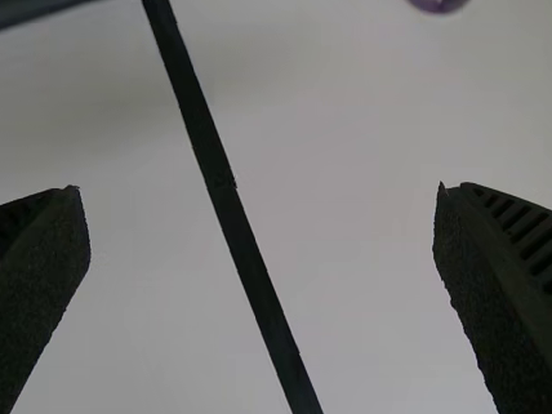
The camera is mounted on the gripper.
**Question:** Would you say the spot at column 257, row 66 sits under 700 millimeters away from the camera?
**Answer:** yes

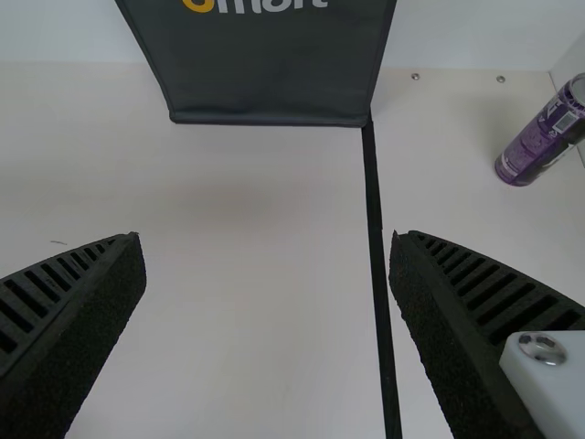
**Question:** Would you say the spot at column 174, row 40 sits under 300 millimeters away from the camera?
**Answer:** no

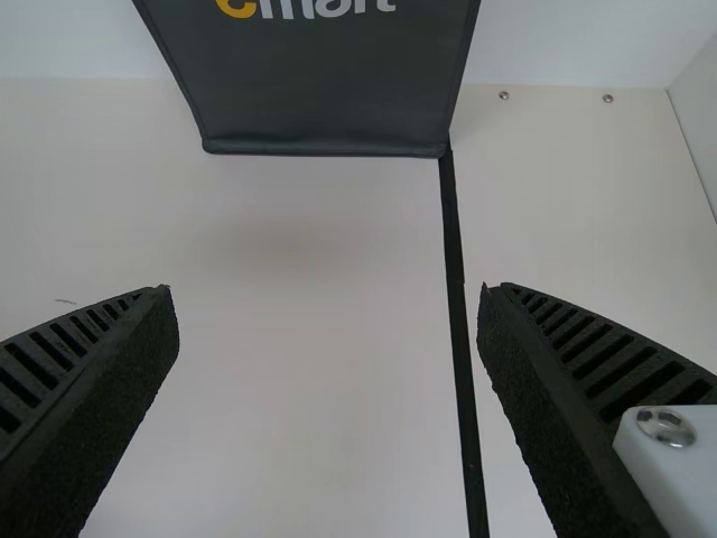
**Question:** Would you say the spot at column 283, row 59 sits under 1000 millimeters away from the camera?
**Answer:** yes

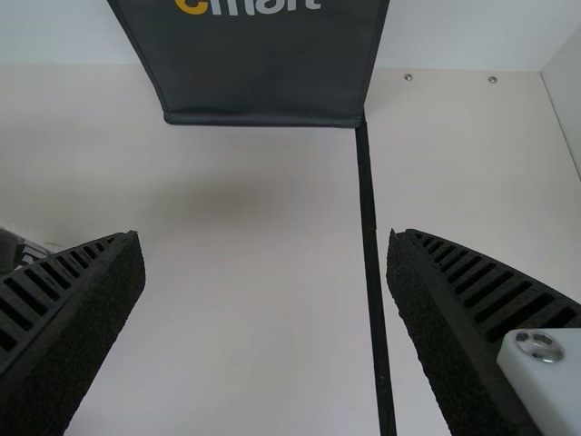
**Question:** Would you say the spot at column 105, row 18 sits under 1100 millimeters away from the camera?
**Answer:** yes

